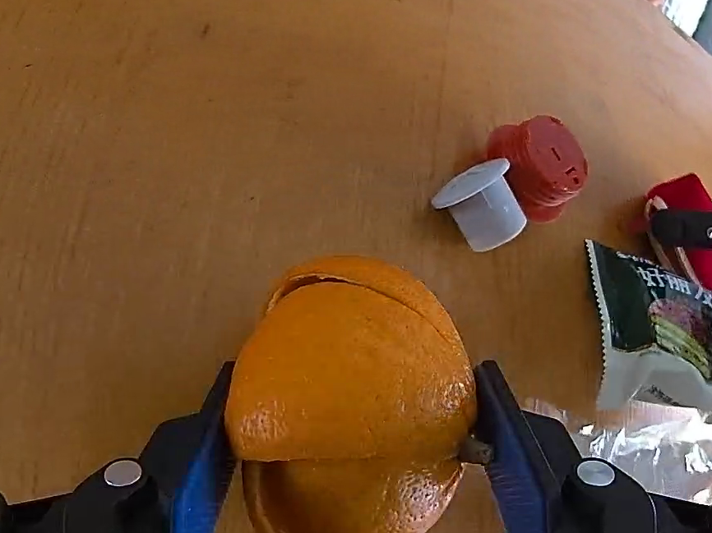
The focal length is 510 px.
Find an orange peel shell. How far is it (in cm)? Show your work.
Position in the image: (352, 405)
Edges: (229, 390), (462, 446)
Size in pixels = √((462 − 229)² + (446 − 390)²) = 240 px
Actual size ≈ 4.8 cm
Depth = focal length × actual size ÷ size in pixels = 510 × 4.8 ÷ 240 = 10.2 cm
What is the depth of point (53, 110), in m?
0.139
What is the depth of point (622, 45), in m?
0.308
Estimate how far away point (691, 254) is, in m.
0.223
